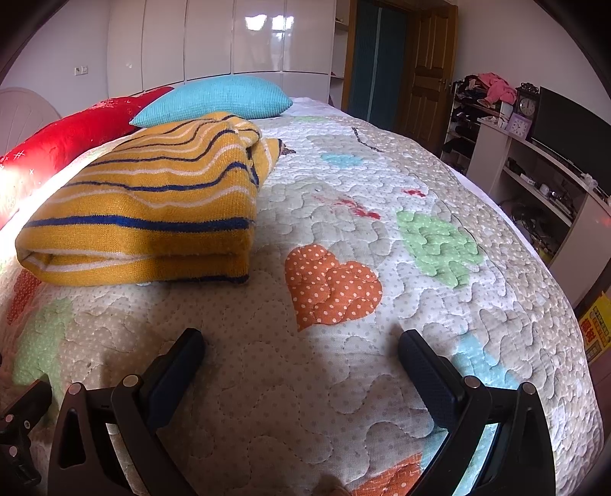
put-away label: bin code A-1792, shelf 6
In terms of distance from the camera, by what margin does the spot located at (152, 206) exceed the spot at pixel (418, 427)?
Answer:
4 centimetres.
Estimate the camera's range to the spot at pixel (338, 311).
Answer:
12 centimetres.
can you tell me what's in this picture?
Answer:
it's a bedroom seen from behind an open black gripper, with a folded yellow striped cloth and red and blue pillows on a patchwork-style bedspread, and a tv on a cabinet to the right.
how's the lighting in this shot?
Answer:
the room is fairly well lit, with a bright reflection on the glossy white cabinets at the back.
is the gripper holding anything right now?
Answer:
no, the jaws are open and there's nothing between them but the bedspread in view beyond.
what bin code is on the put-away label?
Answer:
A-1792
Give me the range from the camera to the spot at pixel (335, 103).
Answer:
225 centimetres.
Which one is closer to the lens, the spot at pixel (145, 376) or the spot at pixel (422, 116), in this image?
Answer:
The spot at pixel (145, 376).
